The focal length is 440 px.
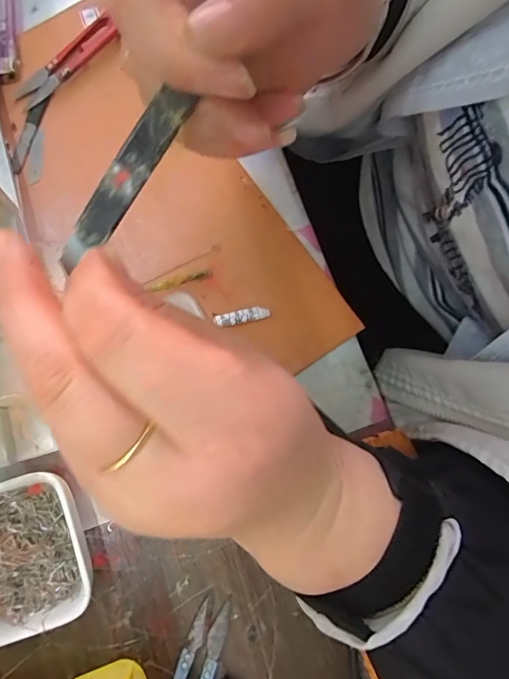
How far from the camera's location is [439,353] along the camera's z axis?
13.99 inches

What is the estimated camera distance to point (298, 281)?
30.5 cm

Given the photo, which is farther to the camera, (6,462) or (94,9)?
(94,9)

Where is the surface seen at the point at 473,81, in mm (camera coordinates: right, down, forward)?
(99, -122, 231)

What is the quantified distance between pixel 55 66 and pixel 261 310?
0.235 m

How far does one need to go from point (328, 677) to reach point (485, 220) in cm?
27.5

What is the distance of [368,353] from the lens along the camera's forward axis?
0.367m

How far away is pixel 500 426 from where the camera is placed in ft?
0.857

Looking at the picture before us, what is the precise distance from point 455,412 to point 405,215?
153mm

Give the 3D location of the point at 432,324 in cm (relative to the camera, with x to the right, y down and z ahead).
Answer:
(13.1, -1.2, 37.3)

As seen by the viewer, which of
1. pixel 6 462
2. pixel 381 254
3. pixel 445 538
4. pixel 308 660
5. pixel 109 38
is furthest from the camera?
pixel 381 254

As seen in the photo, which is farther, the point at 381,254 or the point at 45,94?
the point at 381,254

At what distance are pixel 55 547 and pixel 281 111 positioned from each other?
0.254m

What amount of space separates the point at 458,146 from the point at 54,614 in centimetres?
33.2

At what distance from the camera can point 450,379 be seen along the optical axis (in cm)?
27.6

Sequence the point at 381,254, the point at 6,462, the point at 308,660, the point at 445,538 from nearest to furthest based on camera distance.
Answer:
1. the point at 445,538
2. the point at 6,462
3. the point at 308,660
4. the point at 381,254

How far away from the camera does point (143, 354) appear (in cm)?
10.0

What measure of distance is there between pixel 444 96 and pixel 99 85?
228mm

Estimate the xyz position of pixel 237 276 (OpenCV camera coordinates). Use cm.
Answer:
(-1.5, -4.2, 29.8)

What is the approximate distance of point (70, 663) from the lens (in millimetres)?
247

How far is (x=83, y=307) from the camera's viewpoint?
105 mm

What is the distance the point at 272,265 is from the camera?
0.996 feet

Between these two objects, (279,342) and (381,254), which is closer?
(279,342)
